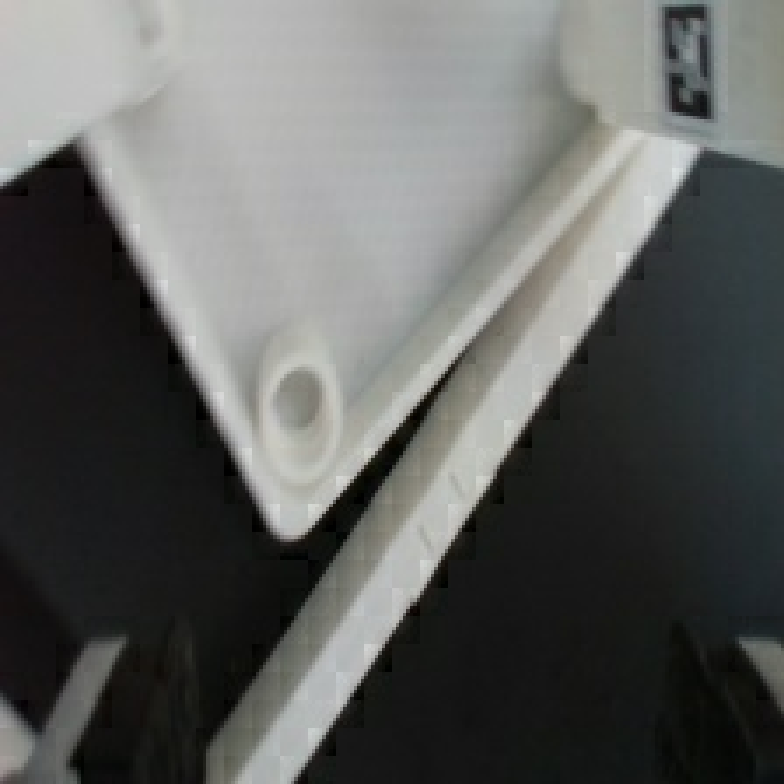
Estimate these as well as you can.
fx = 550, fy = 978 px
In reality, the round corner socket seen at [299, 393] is 3.4 cm wide.
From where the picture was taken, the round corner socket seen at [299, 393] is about 23.6 cm away.
